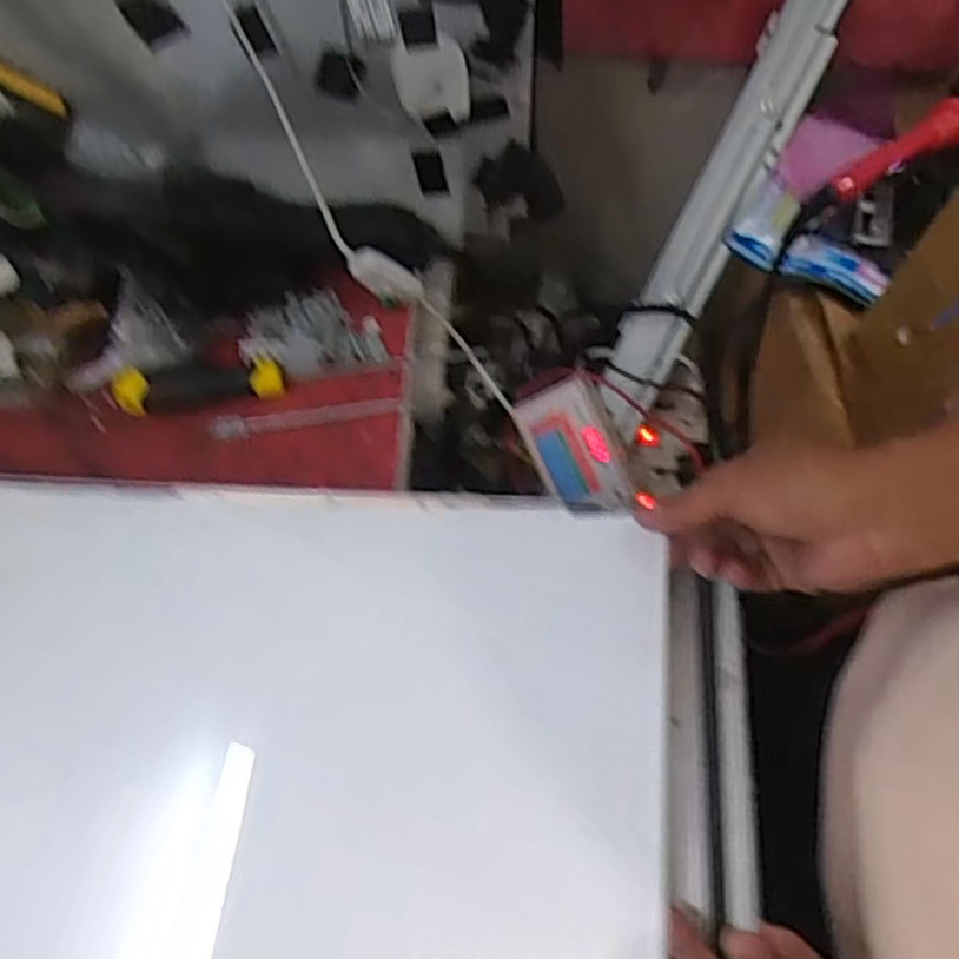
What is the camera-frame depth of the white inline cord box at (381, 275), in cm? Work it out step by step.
Edge pixels: (351, 255), (418, 300)
True size across the line of sight ~ 5.3 cm
Size in pixels = sqrt((418 - 351)**2 + (300 - 255)**2) = 81 px
Focal length ~ 870 px
Distance from the camera = focal length * true size / size in pixels = 870 * 5.3 / 81 = 56.9 cm
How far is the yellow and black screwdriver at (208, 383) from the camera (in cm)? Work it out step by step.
Edge pixels: (110, 395), (284, 372)
True size across the line of sight ~ 11.3 cm
Size in pixels = sqrt((284 - 110)**2 + (395 - 372)**2) = 176 px
Distance from the camera = focal length * true size / size in pixels = 870 * 11.3 / 176 = 55.9 cm
